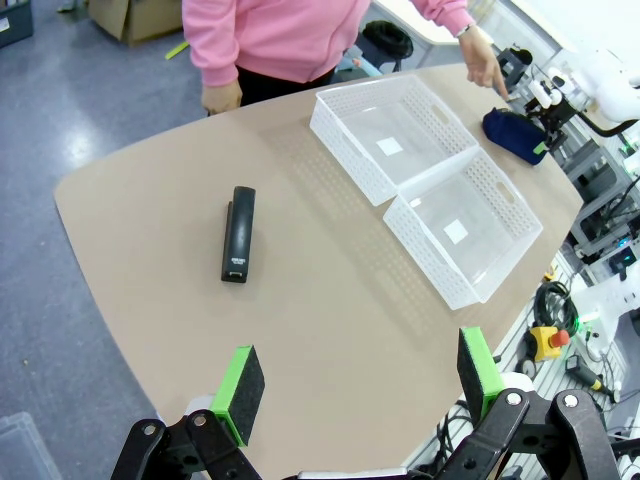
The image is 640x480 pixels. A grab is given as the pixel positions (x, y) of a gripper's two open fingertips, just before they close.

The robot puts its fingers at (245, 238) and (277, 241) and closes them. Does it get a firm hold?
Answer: No

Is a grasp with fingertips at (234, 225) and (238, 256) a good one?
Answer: No

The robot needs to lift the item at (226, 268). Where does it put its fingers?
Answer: [[217, 234], [256, 239]]

